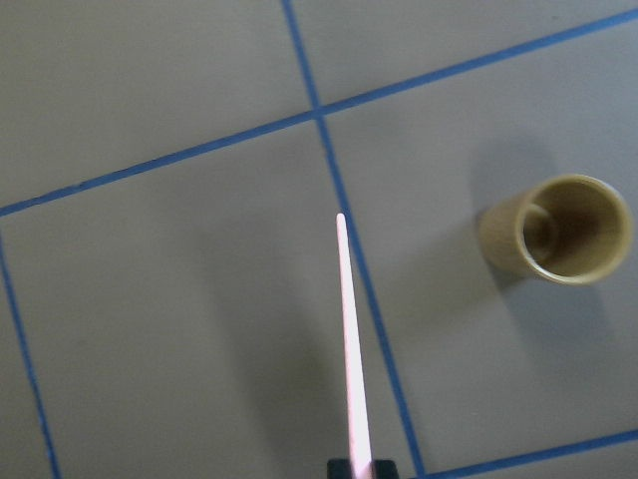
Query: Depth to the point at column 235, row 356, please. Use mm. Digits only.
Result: 502
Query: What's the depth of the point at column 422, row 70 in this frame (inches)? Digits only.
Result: 19.0
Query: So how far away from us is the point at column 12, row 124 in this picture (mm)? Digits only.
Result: 534
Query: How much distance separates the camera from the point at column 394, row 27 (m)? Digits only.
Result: 0.487
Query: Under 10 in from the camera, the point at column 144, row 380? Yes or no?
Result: No.
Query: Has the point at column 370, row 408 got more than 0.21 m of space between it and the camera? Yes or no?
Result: Yes.
